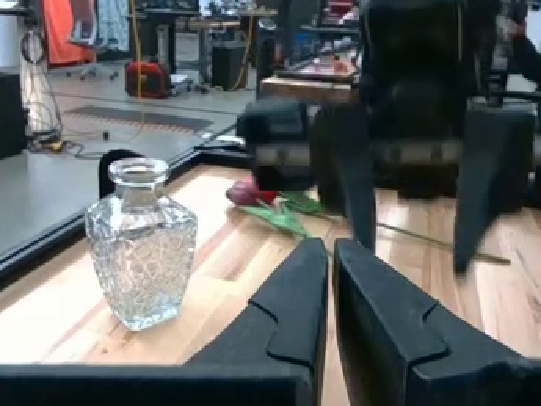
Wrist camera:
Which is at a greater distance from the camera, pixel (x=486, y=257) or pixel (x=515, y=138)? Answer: pixel (x=486, y=257)
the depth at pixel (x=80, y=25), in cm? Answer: 396.2
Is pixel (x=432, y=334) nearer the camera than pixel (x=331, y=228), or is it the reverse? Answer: pixel (x=432, y=334)
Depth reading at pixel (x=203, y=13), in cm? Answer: 471.0
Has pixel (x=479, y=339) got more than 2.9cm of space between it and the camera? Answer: yes
